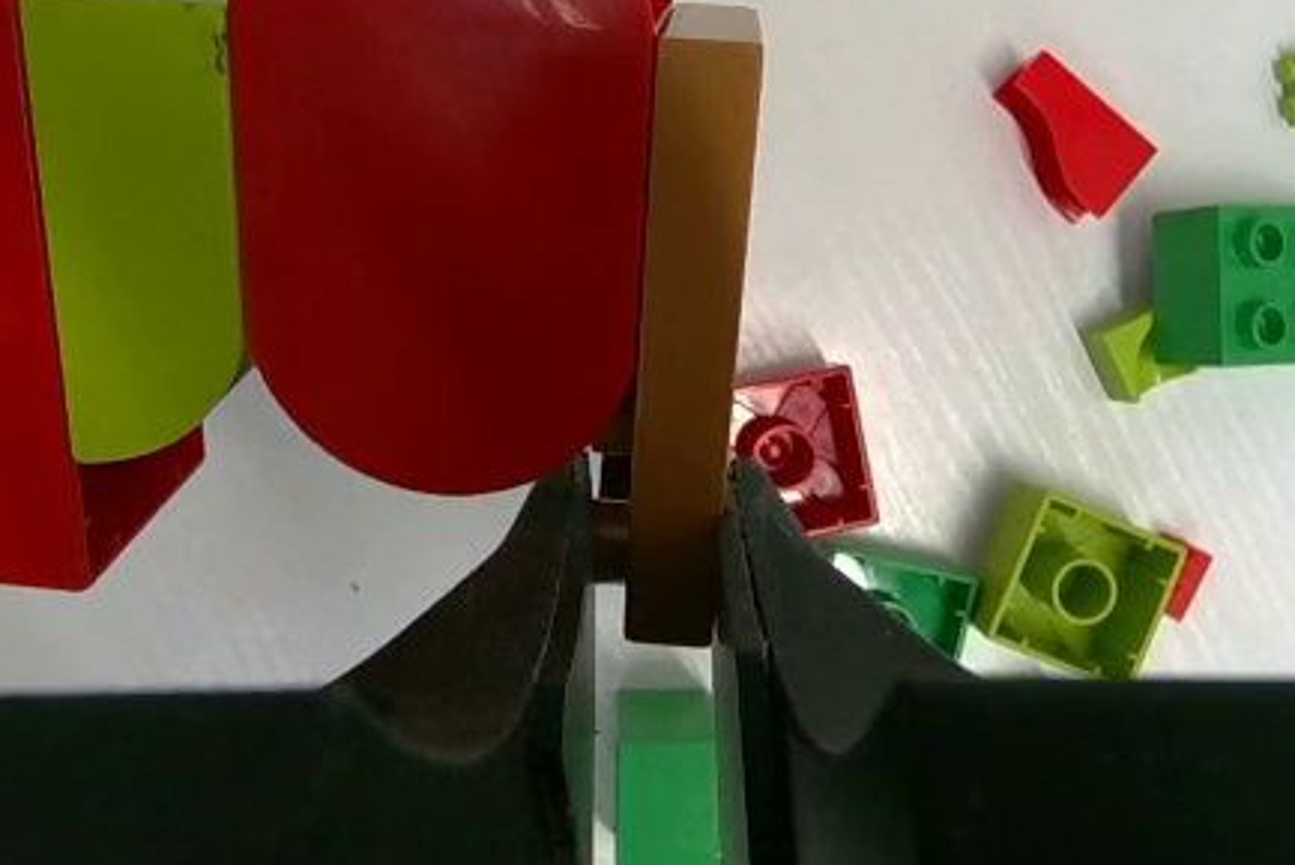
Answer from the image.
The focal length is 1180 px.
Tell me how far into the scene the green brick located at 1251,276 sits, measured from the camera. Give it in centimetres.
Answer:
23 cm
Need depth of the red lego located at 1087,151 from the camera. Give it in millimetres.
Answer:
240 mm
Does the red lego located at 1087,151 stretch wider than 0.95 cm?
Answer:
Yes
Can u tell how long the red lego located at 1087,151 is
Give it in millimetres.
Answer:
33 mm
